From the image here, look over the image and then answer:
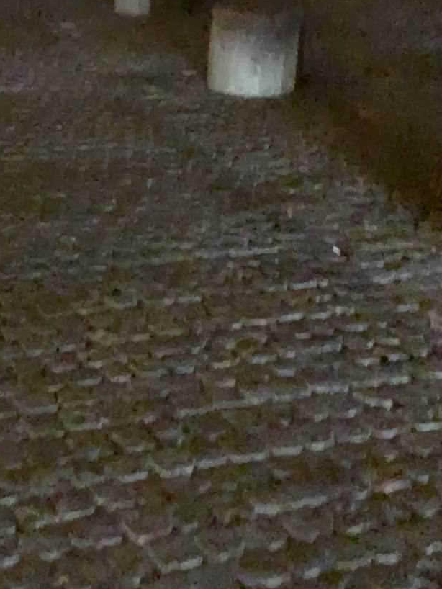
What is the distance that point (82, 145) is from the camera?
15.4ft

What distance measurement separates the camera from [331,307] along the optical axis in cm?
343

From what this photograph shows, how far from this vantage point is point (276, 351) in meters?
3.13

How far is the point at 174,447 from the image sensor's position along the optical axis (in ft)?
8.61

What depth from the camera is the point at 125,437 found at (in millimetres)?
2640

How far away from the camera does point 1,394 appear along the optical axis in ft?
9.05

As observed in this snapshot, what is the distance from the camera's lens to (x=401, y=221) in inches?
165

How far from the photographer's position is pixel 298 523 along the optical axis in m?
2.41

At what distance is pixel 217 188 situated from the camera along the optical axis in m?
4.33
